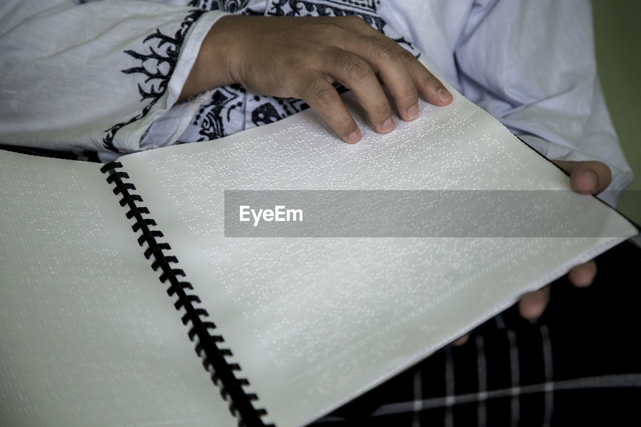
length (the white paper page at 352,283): 293 mm
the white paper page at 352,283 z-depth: 469 mm
